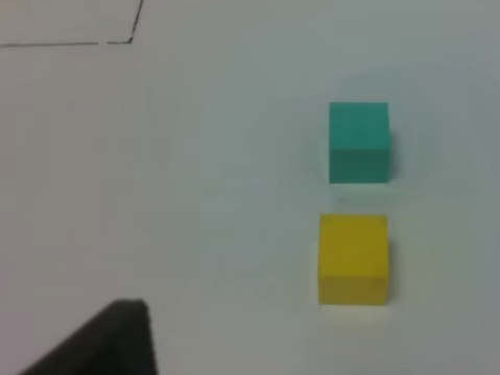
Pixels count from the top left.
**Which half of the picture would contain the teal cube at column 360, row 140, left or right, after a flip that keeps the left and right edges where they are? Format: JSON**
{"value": "right"}

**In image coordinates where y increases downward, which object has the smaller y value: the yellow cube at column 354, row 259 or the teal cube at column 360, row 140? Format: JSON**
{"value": "the teal cube"}

